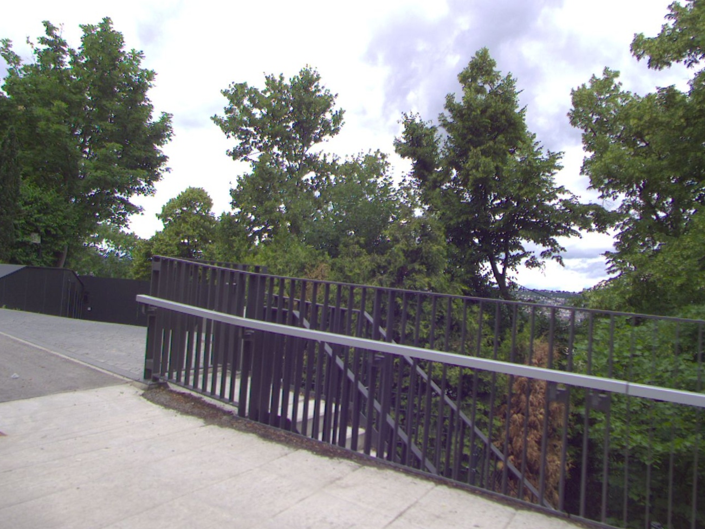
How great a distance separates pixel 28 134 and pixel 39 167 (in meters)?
1.04

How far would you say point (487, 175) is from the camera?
1957 centimetres

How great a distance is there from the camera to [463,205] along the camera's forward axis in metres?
20.0

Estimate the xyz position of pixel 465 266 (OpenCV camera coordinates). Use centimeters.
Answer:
(427, 7, 2008)

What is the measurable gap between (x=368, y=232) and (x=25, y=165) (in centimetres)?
1159

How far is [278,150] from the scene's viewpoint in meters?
27.6

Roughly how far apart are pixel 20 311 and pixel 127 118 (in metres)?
11.5

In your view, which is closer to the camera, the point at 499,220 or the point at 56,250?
the point at 56,250

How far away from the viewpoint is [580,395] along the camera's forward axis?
9.03 meters

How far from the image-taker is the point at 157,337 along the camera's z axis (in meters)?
5.61

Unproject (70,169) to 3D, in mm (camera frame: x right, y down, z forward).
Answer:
(-9626, -3123, 18482)

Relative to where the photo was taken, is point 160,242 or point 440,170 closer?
point 440,170

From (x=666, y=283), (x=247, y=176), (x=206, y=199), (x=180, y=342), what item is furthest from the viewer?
(x=206, y=199)

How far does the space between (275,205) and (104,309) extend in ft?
28.3

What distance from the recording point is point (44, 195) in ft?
55.2

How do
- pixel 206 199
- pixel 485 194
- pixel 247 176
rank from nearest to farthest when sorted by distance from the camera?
pixel 485 194 → pixel 247 176 → pixel 206 199

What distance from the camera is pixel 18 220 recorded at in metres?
15.7

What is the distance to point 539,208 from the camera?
18.9 meters

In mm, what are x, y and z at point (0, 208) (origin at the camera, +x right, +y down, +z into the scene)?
(-9457, -1435, 14550)

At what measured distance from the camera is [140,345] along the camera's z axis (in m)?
7.98

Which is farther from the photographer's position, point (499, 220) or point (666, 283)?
point (499, 220)

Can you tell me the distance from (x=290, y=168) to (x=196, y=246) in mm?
15983

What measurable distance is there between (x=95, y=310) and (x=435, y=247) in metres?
14.3
